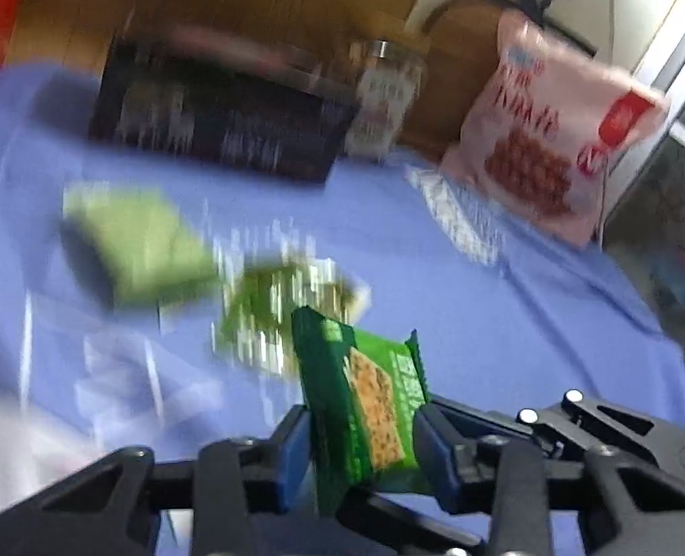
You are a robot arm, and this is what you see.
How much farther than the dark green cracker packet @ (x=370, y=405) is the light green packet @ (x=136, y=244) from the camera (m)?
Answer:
Roughly 0.078 m.
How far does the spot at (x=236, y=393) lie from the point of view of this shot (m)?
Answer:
Roughly 0.210 m.
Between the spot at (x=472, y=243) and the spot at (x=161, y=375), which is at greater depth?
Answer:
The spot at (x=472, y=243).
